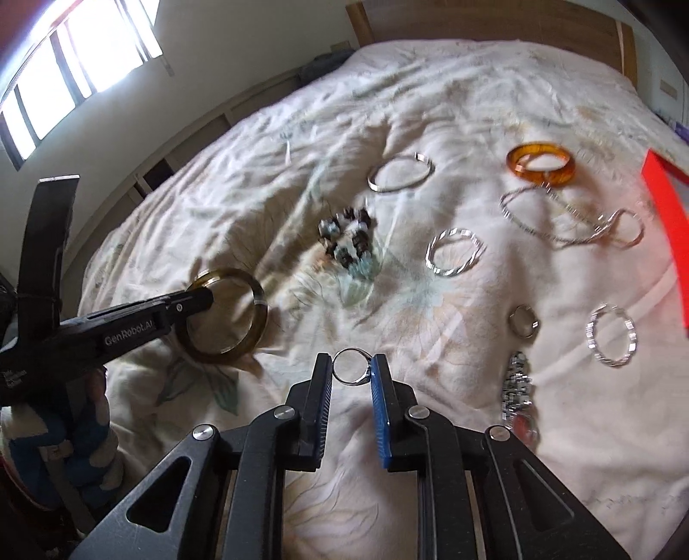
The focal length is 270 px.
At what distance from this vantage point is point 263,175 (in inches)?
11.89

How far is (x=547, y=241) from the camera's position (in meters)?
0.150

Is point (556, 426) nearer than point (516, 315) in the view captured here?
Yes

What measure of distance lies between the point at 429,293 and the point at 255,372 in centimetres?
12.1

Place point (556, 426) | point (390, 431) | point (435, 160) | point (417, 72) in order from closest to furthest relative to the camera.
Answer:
point (390, 431)
point (556, 426)
point (435, 160)
point (417, 72)

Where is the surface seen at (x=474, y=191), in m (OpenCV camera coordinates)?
(0.106, -0.088, 0.199)

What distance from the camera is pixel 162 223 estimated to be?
13.25 inches

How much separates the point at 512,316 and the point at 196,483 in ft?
0.542

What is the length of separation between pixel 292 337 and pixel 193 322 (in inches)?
3.17

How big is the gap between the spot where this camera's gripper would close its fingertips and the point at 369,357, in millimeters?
18

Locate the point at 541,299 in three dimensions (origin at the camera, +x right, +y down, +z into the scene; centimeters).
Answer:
(12.0, 0.4, 13.6)

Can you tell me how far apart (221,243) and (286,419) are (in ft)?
0.643

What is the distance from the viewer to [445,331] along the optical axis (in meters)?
0.141

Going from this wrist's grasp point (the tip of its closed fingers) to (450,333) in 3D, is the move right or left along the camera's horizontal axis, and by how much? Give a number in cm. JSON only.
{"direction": "right", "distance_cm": 5.4}

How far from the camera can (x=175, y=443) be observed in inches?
4.72

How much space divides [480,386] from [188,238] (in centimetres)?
32.8

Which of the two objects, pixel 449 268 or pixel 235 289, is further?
pixel 235 289

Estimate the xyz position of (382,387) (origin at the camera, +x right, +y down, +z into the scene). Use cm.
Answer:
(1.1, 3.4, 9.2)

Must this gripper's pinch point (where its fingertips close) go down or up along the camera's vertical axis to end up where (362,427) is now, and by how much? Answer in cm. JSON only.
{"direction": "down", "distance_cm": 2.7}

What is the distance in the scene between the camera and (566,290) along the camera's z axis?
13.0 centimetres

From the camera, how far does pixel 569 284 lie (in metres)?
0.131

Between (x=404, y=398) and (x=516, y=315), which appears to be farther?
(x=516, y=315)

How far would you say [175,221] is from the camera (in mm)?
323

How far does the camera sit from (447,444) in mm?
62

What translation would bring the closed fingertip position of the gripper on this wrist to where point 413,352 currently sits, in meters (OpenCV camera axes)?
(0.033, -0.005, 0.010)

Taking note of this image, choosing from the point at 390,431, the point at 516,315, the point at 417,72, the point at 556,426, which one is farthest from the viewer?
the point at 417,72

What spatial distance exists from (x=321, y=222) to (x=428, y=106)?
25.6 centimetres
